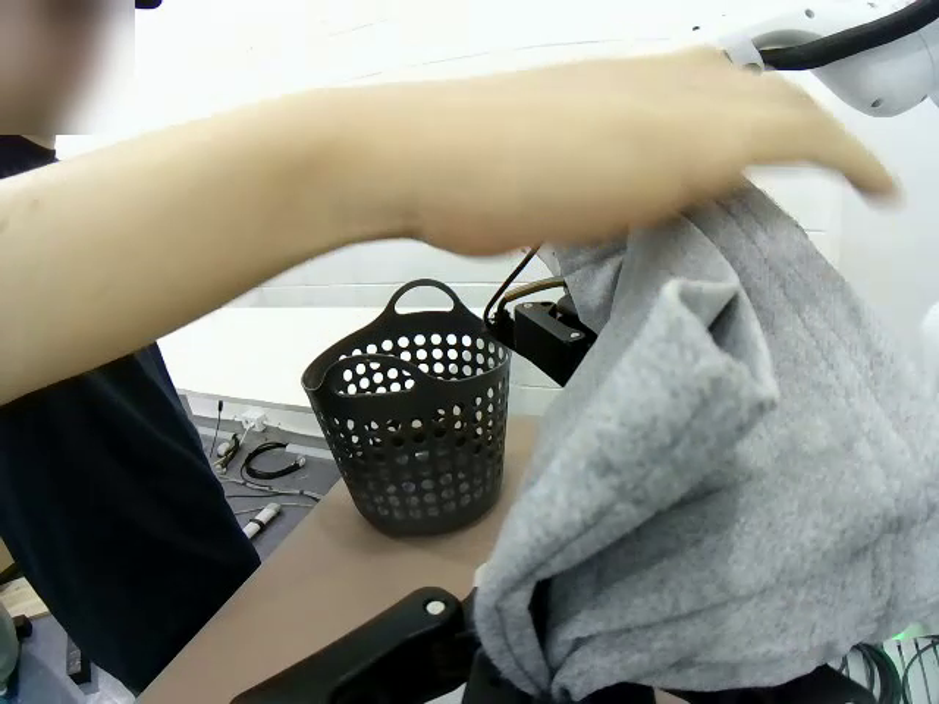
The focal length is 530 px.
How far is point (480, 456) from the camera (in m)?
0.580
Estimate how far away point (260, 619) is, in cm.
48.6
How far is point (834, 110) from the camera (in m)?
1.201
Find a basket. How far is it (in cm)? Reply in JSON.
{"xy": [415, 434], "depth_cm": 52.2}
